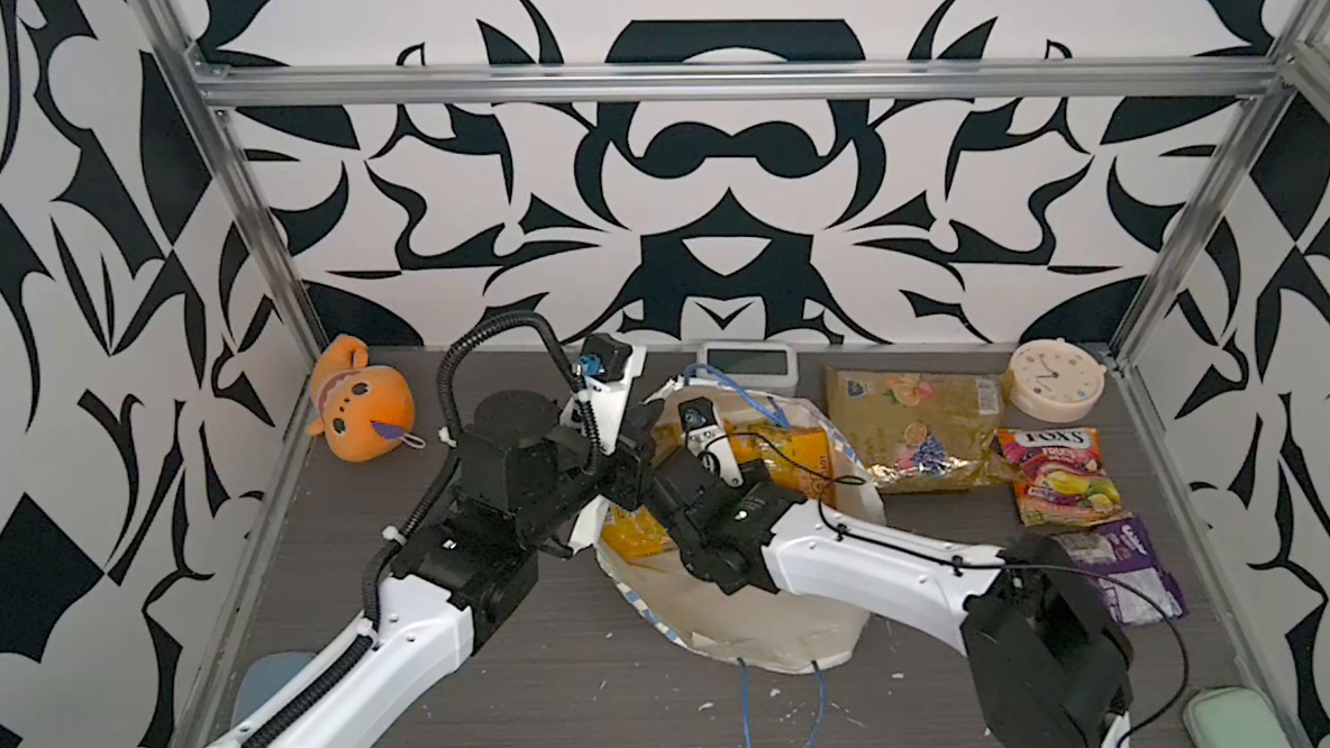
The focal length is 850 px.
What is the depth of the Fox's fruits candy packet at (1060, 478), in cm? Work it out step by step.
Opposite edges: (1003, 478), (1117, 478)
Real span ~ 14.8 cm
Apparent span = 1117 - 1003 = 114 px
Distance = focal length * real span / apparent span = 850 * 14.8 / 114 = 110.4 cm
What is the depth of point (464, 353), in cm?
52.1
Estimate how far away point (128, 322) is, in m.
0.87
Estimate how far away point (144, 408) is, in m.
0.89
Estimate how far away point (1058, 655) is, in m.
0.55
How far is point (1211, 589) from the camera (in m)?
1.04
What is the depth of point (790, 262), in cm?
117.0
